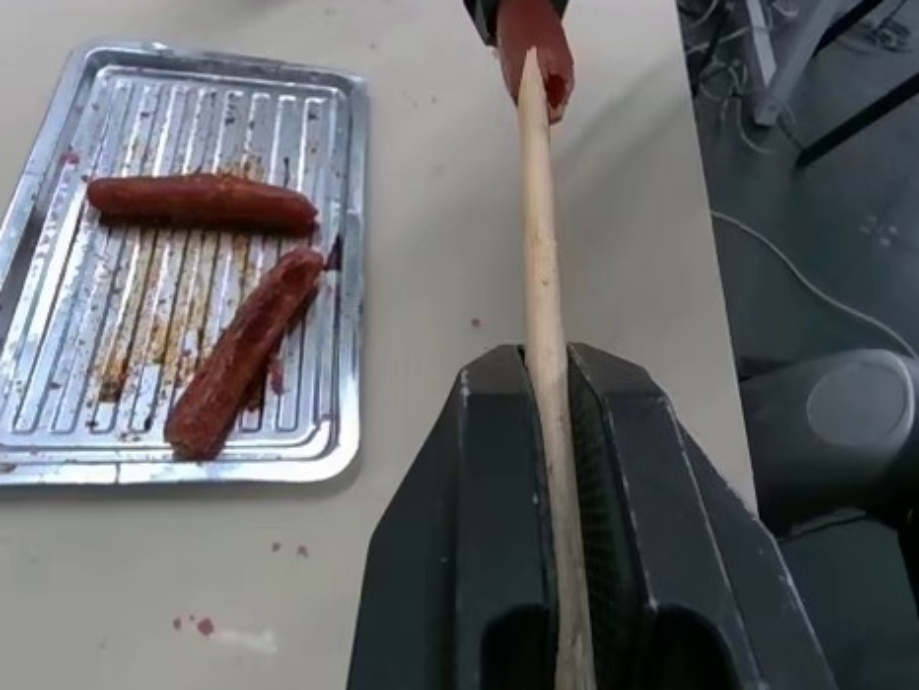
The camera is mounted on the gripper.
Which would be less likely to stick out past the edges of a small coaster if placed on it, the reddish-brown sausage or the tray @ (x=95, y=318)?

the reddish-brown sausage

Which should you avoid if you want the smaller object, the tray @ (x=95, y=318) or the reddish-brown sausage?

the tray

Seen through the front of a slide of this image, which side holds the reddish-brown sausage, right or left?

left

